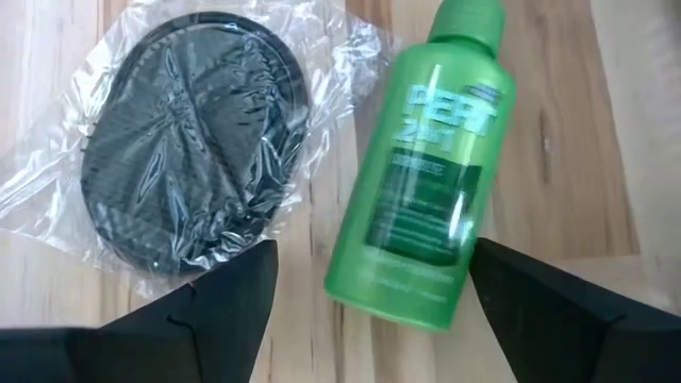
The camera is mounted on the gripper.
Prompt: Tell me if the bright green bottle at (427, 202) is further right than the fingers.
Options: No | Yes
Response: Yes

